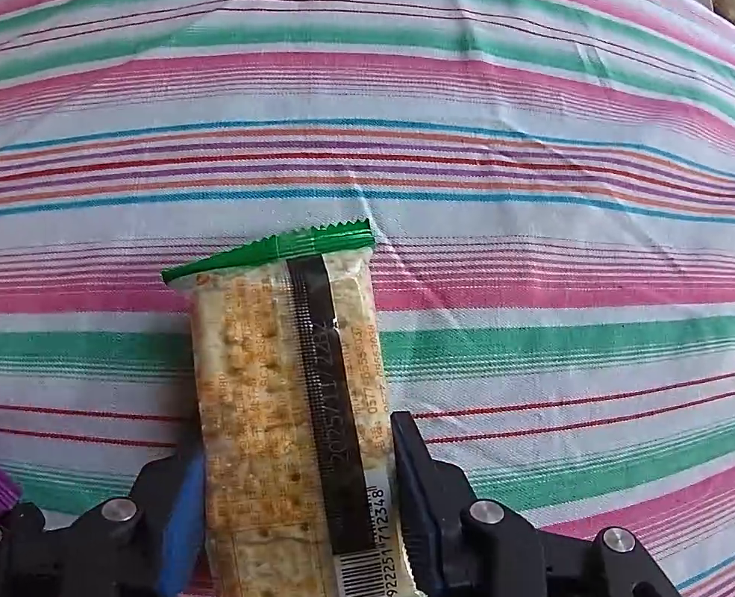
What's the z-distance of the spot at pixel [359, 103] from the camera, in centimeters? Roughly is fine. The depth is 17 cm.
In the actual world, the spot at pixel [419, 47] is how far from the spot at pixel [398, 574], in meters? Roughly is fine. 0.19 m
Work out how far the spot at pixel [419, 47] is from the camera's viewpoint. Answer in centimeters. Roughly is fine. It's roughly 18 cm from the lens.
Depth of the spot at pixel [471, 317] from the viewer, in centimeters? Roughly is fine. I'd estimate 14 cm.
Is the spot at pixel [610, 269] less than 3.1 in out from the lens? no
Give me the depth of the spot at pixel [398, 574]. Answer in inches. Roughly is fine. Approximately 4 in.
